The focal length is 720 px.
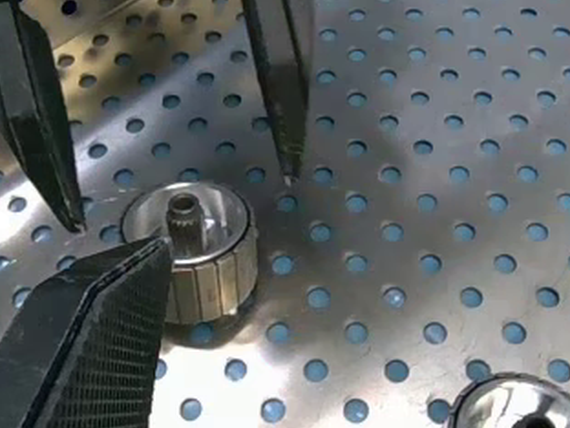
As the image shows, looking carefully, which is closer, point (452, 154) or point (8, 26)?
point (8, 26)

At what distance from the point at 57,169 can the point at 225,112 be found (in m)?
0.092

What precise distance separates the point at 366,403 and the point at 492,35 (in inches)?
5.60

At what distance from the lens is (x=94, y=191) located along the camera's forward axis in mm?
229

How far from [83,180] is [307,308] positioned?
0.279 feet

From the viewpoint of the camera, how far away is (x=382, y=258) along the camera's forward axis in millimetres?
208

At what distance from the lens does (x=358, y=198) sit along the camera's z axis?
221 mm

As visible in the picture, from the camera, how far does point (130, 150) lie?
9.33 inches

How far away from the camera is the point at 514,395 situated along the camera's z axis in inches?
6.19

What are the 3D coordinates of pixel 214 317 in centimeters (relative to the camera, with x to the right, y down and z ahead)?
(-1.8, 2.7, 19.3)

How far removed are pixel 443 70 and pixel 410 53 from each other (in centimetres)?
1.4

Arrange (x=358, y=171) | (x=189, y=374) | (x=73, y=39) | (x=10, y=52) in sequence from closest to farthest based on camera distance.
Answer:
(x=10, y=52)
(x=189, y=374)
(x=358, y=171)
(x=73, y=39)

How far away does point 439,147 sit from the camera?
0.229 m

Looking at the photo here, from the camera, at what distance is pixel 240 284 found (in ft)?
0.629

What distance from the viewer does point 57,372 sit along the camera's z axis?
2.68 inches

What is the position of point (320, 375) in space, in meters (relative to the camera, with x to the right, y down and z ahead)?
(0.009, 0.042, 0.190)

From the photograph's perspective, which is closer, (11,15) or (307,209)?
(11,15)

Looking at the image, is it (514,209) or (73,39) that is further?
(73,39)

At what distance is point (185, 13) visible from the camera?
0.273m

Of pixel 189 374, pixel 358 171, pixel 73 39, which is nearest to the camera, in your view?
pixel 189 374

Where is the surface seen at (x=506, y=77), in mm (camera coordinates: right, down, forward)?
(77, -47, 245)

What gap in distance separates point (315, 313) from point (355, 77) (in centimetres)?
9.0

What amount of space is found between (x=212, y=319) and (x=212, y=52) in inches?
4.29
